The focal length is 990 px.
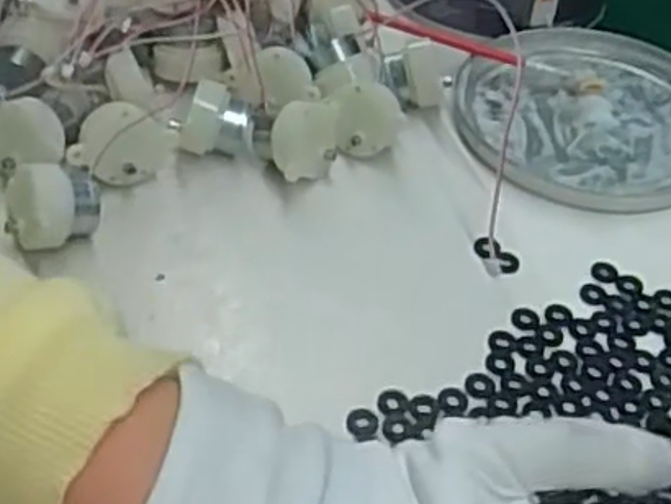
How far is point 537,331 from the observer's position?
1.220 ft

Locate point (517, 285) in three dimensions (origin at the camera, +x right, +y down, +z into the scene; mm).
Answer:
(71, 13, 386)

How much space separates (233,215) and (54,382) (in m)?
0.172

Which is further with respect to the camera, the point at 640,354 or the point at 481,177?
the point at 481,177

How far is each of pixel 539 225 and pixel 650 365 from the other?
0.079 metres

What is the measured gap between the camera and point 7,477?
24.0 centimetres

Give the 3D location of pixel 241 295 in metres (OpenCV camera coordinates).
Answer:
(-0.035, 0.016, 0.374)

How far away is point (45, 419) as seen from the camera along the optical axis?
0.240m

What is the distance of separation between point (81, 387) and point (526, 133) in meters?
0.276

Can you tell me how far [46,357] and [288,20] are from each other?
0.914ft

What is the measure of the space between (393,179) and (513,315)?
0.306 feet

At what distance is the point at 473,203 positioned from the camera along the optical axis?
0.419m

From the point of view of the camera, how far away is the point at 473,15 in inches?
19.76

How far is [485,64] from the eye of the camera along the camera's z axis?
48.8 cm

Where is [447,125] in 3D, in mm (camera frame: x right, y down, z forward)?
(53, -60, 462)

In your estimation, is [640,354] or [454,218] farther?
[454,218]

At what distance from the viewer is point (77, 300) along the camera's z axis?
26.7cm

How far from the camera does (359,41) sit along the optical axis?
1.498 feet

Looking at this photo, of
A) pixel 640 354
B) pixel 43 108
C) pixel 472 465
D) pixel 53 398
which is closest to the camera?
pixel 53 398

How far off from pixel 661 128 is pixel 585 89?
0.042 m

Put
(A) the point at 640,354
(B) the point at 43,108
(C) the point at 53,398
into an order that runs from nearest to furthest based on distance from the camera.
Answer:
(C) the point at 53,398
(A) the point at 640,354
(B) the point at 43,108

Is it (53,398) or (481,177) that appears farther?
(481,177)

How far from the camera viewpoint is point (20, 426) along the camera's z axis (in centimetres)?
23.8
